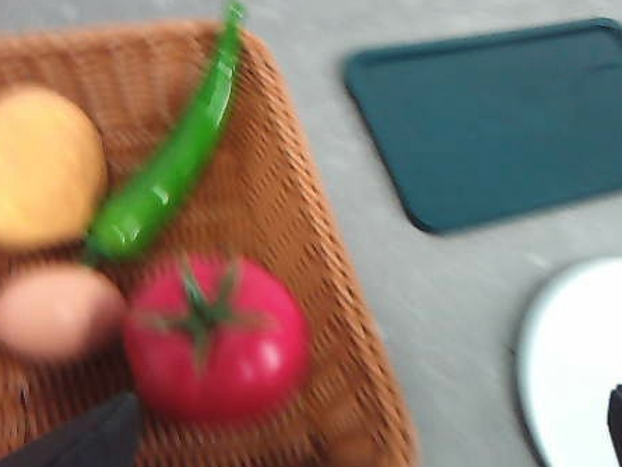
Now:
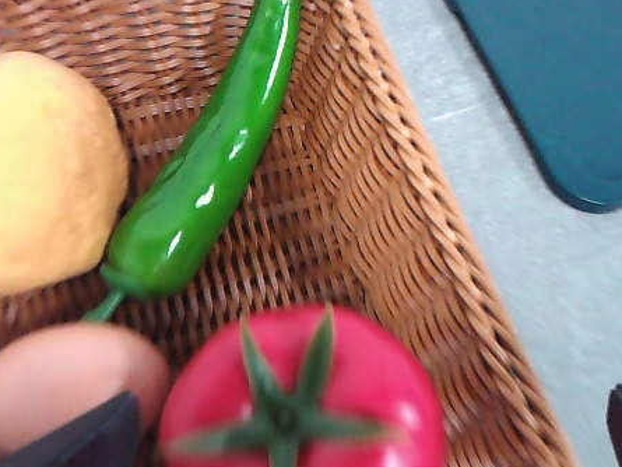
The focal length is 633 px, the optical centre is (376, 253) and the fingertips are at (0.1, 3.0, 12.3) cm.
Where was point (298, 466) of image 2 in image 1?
[213, 346]
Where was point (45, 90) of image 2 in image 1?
[59, 115]
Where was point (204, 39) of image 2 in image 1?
[168, 97]
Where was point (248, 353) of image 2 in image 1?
[186, 280]
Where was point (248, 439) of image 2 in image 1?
[183, 329]
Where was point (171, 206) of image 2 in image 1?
[138, 200]
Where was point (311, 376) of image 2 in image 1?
[225, 295]
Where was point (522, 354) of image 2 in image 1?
[362, 300]
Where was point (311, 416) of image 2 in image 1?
[223, 317]
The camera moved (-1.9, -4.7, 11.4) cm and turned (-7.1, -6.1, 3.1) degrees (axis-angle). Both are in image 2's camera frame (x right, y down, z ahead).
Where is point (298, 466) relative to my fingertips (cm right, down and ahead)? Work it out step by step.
Match in image 1: (213, 346)
Lens distortion: small
Without the rotation = (213, 346) rotated by (7.1, 6.1, -3.1) degrees = (288, 272)
Disparity in y = 272 - 466 = -194 px
Pixels from centre = 272 - 253 = 19 px
Depth = (focal length · move down - pixels from centre · move ahead) / disparity = (633 · (-4.7) - 19 · 11.4) / (-194) = (-2975.1 - 216.6) / (-194) = -3191.7 / (-194) = 16.5 cm
Right of the camera = (x - centre x) · depth / focal length = (298 - 376) · 16.5 / 633 = -2.0 cm
Down from the camera = (y - centre y) · depth / focal length = (466 - 253) · 16.5 / 633 = 5.6 cm
Offset = (right, down, depth) - fingertips = (-2.0, 5.6, 16.5) - (0.1, 3.0, 12.3) = (-2.1, 2.6, 4.2) cm
Between the fingers? no
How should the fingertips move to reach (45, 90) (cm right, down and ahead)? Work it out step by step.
Match in image 1: (59, 115)
Lens distortion: small
Without the rotation = (59, 115) rotated by (7.1, 6.1, -3.1) degrees = (122, 54)
Disparity in x = 122 - 45 = 77 px
Pixels from centre = 122 - 376 = -254 px
Depth = (focal length · move right - pixels from centre · move ahead) / disparity = (633 · (-1.9) - (-254) · 11.4) / 77 = (-1202.7 - (-2895.6)) / 77 = 1692.9 / 77 = 22.0 cm
Right of the camera = (x - centre x) · depth / focal length = (45 - 376) · 22.0 / 633 = -11.5 cm
Down from the camera = (y - centre y) · depth / focal length = (90 - 253) · 22.0 / 633 = -5.7 cm
Offset = (right, down, depth) - fingertips = (-11.5, -5.7, 22.0) - (0.1, 3.0, 12.3) = (-11.6, -8.7, 9.7) cm
Between the fingers? no
